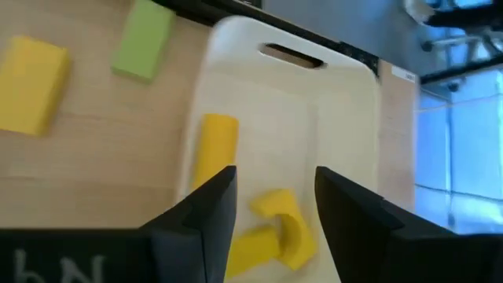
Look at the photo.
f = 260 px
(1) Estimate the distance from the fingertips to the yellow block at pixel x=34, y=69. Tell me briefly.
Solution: About 0.177m straight-line.
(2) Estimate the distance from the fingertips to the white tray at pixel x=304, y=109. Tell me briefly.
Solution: About 0.178m straight-line.
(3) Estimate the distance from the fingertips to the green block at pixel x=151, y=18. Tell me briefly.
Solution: About 0.177m straight-line.
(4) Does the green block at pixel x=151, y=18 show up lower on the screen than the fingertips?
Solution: No.
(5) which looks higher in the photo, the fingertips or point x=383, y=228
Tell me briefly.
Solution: The fingertips are higher in the photo.
